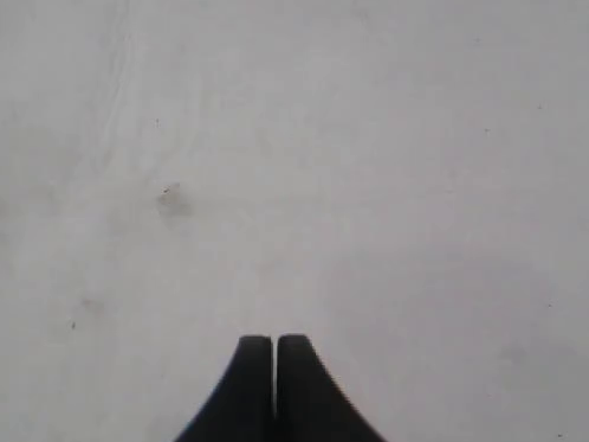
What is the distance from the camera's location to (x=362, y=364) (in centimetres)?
21.6

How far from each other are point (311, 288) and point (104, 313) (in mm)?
81

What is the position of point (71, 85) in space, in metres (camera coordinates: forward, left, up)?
(0.300, 0.117, 0.071)

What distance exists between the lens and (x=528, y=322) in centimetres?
23.4

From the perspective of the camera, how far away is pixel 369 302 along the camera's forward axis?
233 millimetres

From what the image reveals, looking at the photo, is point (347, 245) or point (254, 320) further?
point (347, 245)

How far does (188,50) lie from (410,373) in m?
0.215

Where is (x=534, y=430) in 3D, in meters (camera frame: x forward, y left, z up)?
(0.207, -0.083, -0.073)

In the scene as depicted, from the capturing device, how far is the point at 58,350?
0.209 metres

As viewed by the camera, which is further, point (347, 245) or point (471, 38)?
point (471, 38)

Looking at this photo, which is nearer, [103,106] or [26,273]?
[26,273]

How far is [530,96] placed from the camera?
324mm

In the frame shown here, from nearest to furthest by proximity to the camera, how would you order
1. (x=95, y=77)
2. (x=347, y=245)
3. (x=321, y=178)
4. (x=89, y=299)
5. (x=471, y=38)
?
(x=89, y=299) < (x=347, y=245) < (x=321, y=178) < (x=95, y=77) < (x=471, y=38)

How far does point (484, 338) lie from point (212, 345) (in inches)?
4.12

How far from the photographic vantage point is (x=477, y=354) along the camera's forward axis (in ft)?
0.731

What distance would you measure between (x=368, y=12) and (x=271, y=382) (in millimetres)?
316

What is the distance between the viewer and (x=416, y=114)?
0.307m

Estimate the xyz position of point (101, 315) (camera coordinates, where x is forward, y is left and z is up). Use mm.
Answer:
(219, 74, -36)

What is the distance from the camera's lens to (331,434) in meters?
0.080

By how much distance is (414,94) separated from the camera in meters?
0.318

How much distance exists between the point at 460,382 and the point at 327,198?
0.097 metres

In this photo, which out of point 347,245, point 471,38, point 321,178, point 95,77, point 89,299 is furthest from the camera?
point 471,38
